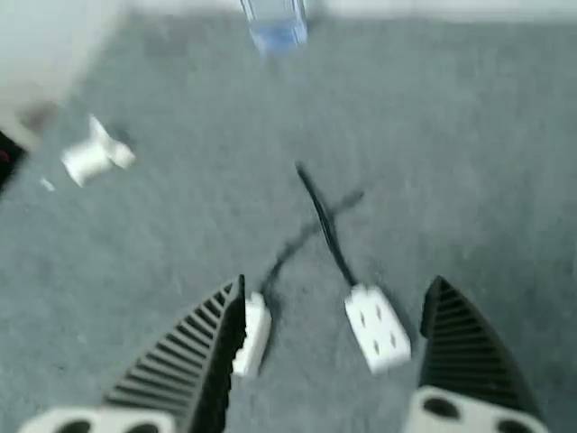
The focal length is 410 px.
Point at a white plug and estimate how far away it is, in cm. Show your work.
Pixel: (377, 328)
Opposite edges: (355, 334), (396, 316)
Size in the image = sqrt((396 - 355)^2 + (334 - 316)^2) = 45 px
Real size ≈ 3.0 cm
Depth = focal length * real size / size in the image = 410 * 3.0 / 45 = 27.3 cm
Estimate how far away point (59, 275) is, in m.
0.36
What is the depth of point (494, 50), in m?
0.37
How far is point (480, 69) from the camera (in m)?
0.36
